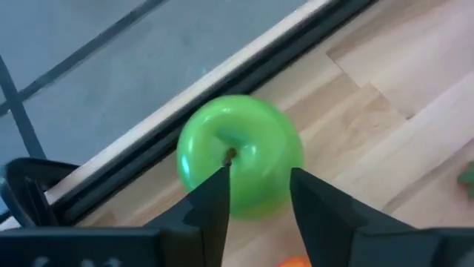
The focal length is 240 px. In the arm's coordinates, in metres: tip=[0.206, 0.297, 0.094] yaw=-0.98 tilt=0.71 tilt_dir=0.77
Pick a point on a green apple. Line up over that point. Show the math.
Green apple: pixel (241, 151)
Spot straight below the gripper: (264, 184)
Offset right in the image ≈ -0.012 m
Offset up in the image ≈ 0.019 m
Image right, in the arm's axes = (cos(yaw), sin(yaw)) = (cos(-0.98), sin(-0.98)) = (0.557, -0.830)
Image up, in the arm's axes = (-sin(yaw), cos(yaw)) = (0.830, 0.557)
Move = offset right × image right + offset up × image up = -0.012 × (0.557, -0.830) + 0.019 × (0.830, 0.557) = (0.009, 0.021) m
Goal = tip + move = (0.206, 0.297) + (0.009, 0.021) = (0.215, 0.318) m
Distance to move = √(0.009² + 0.021²) = 0.023 m
Lined up already (within 0.02 m)? 0.023 ≥ 0.02, so no
